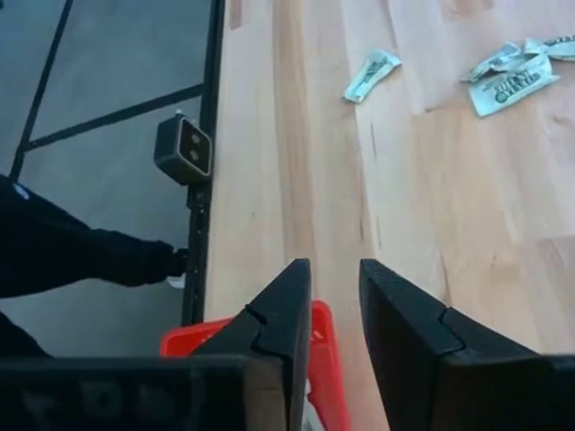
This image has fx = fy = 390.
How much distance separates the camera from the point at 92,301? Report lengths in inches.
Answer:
around 55 in
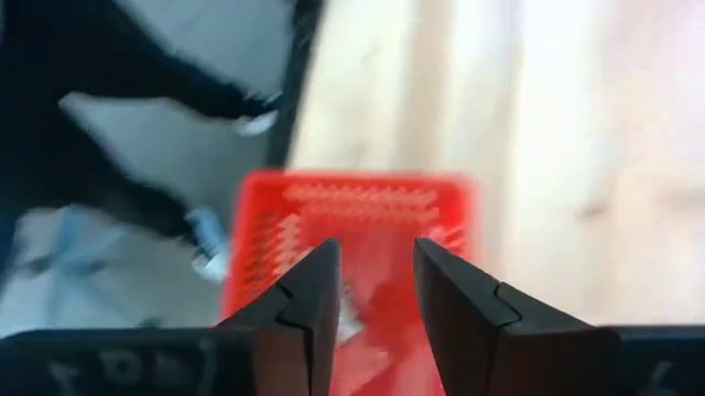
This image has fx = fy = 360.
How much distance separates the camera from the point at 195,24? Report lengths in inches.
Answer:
around 54 in
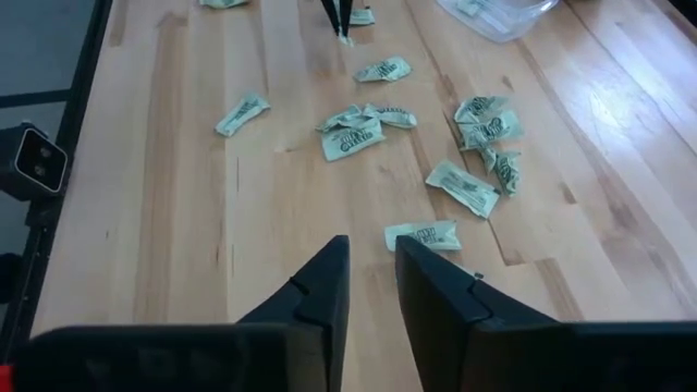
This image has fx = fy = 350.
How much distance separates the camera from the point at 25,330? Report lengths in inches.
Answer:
around 10 in
